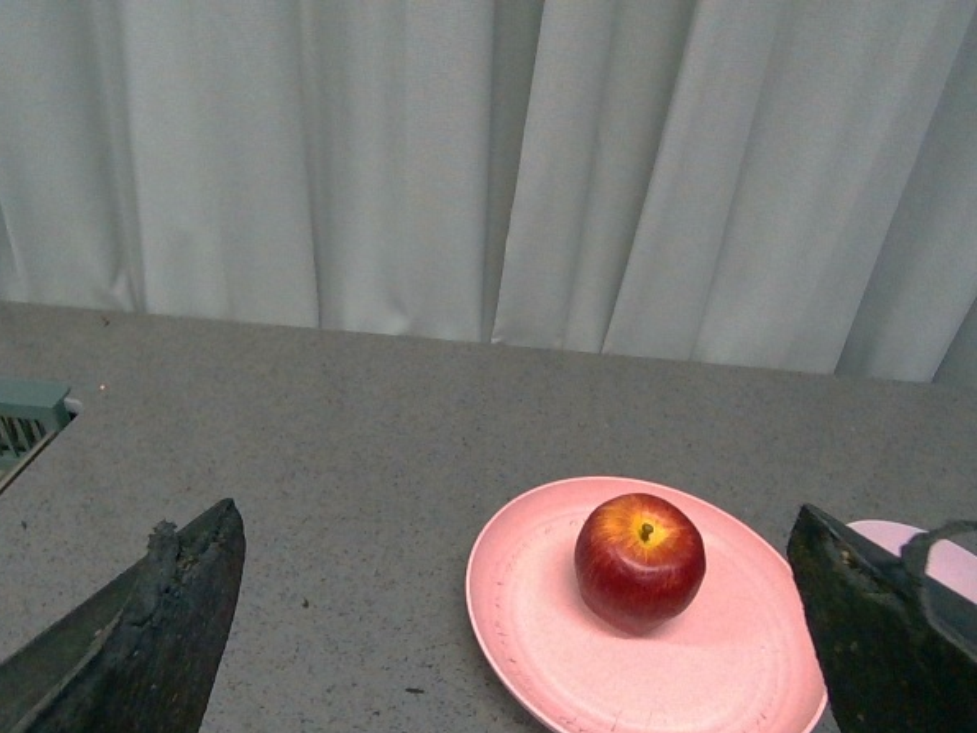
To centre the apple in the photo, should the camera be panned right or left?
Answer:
Right.
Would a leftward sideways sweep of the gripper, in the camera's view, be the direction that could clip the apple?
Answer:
No.
